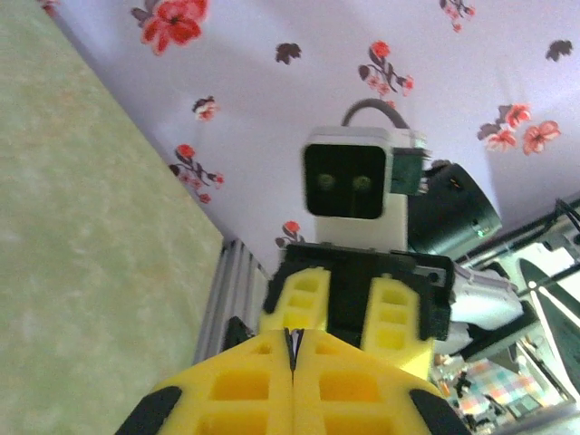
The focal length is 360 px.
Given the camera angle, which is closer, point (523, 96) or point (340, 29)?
point (340, 29)

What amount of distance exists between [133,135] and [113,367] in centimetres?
35.6

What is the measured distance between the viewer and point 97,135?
17.72 inches

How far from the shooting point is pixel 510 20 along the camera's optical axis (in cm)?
57.5

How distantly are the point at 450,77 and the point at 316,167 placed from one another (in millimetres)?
554

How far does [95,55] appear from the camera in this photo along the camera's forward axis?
561mm

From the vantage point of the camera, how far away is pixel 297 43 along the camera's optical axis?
57.2 cm

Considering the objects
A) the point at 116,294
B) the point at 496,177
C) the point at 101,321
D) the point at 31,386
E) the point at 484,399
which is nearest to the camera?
the point at 31,386

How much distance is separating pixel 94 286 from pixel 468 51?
0.65 m

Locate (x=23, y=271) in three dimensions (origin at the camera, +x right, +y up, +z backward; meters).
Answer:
(-0.204, -0.041, -0.270)

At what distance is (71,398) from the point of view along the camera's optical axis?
0.834 ft

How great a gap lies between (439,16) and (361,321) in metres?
0.59

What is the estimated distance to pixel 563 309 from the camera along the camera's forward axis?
3855 mm

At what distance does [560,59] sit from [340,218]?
654 millimetres

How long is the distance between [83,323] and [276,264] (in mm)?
476

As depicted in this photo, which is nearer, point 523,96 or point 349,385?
point 349,385

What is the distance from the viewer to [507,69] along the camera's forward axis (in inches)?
23.90

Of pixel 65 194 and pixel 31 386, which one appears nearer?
pixel 31 386

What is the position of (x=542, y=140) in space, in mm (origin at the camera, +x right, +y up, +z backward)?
(473, 145, -661)

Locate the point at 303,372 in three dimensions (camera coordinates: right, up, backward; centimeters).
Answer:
(0.3, -3.0, -6.8)

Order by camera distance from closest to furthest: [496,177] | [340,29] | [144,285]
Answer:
[144,285] < [340,29] < [496,177]

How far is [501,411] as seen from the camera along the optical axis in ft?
10.52

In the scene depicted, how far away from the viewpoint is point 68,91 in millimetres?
440
